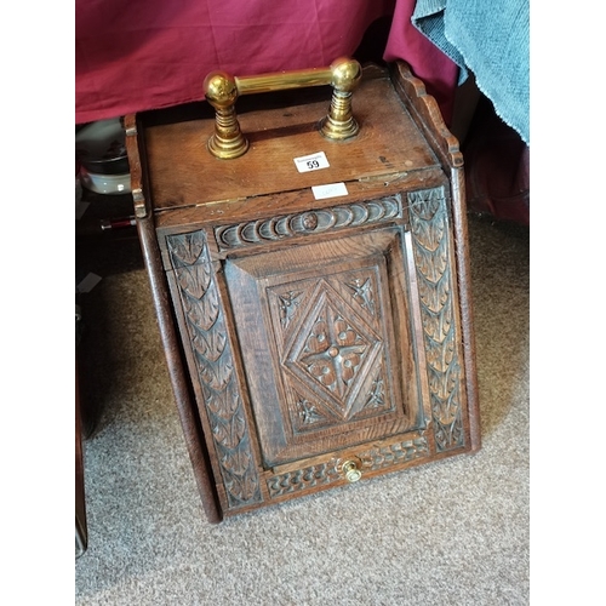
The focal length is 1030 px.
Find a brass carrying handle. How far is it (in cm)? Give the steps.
Pixel: (280, 81)
Opposite edges: (216, 113), (359, 83)
Size in the image = √((359 - 216)² + (113 - 83)²) = 146 px
Physical size ≈ 16.4 cm
Depth = focal length × physical size / size in the image = 1030 × 16.4 / 146 = 115.7 cm
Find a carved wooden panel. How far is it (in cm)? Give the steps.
Pixel: (325, 343)
Opposite edges: (223, 486), (439, 188)
Size in the image = √((439 - 223)² + (486 - 188)²) = 368 px
Physical size ≈ 43.0 cm
Depth = focal length × physical size / size in the image = 1030 × 43.0 / 368 = 120.4 cm
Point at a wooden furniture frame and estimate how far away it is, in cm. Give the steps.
Pixel: (310, 289)
Opposite edges: (292, 92), (329, 485)
Size in the image = √((329 - 292)² + (485 - 92)²) = 395 px
Physical size ≈ 45.7 cm
Depth = focal length × physical size / size in the image = 1030 × 45.7 / 395 = 119.2 cm
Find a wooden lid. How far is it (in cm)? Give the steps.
Pixel: (283, 147)
Opposite edges: (149, 169), (416, 127)
Size in the image = √((416 - 149)² + (169 - 127)²) = 270 px
Physical size ≈ 31.1 cm
Depth = focal length × physical size / size in the image = 1030 × 31.1 / 270 = 118.6 cm
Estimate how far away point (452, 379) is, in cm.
124.4
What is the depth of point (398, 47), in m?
1.217
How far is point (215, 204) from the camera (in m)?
1.129
